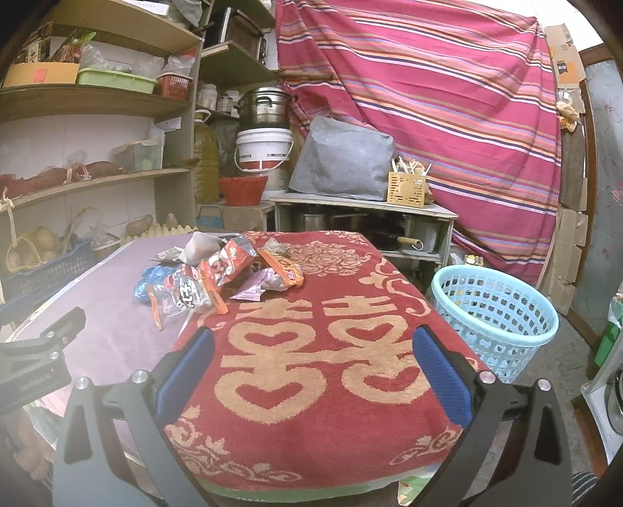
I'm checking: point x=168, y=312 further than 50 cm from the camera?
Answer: no
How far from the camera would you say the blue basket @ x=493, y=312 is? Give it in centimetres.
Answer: approximately 39.5 cm
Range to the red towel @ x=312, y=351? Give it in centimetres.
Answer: approximately 23.7 cm
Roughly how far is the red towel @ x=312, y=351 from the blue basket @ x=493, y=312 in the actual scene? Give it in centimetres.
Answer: approximately 41.8 cm
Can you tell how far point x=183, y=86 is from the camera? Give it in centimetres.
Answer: approximately 69.8 cm
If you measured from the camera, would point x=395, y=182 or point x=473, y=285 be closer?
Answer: point x=473, y=285
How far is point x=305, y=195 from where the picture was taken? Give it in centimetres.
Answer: approximately 109.5 cm
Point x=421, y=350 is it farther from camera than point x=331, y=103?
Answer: no
